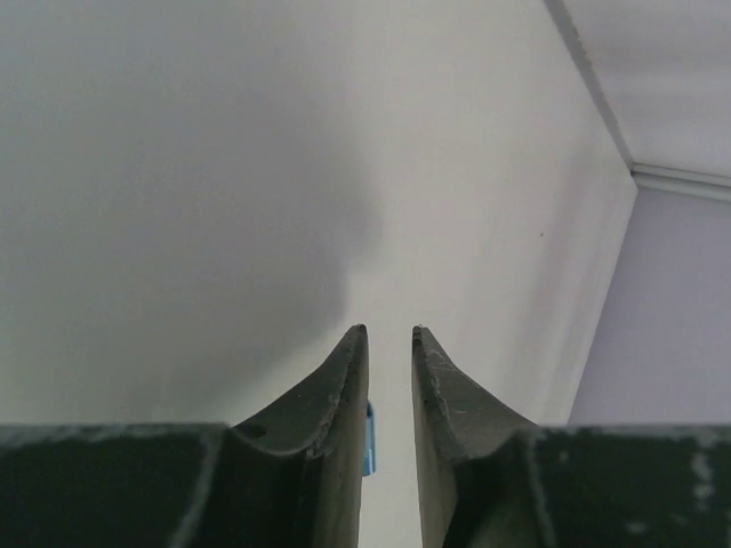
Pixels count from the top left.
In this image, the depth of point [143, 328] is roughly 9.6 centimeters.
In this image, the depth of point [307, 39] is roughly 10.8 centimeters.
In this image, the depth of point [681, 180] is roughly 63.6 centimeters.
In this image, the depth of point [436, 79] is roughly 15.5 centimeters.
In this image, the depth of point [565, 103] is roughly 27.4 centimeters.
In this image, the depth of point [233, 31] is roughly 9.3 centimeters.
